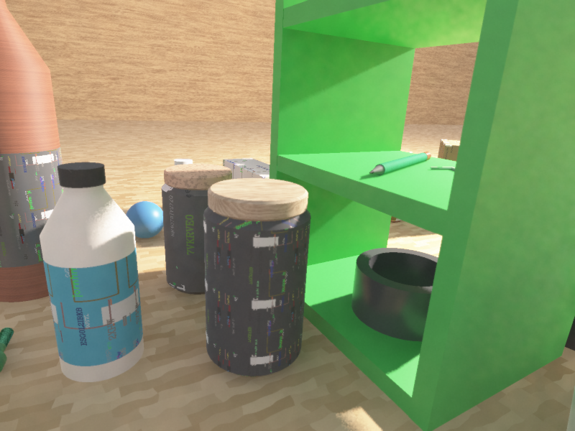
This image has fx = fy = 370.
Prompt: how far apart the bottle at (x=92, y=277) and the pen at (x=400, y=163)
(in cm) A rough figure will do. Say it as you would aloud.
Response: twenty-seven centimetres

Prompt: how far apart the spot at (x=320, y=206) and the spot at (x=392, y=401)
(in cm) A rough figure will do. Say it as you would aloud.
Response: twenty-three centimetres

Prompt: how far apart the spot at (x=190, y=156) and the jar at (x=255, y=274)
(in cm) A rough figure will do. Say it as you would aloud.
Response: one hundred thirteen centimetres

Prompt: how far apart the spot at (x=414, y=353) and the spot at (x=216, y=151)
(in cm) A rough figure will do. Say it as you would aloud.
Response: one hundred twenty-five centimetres

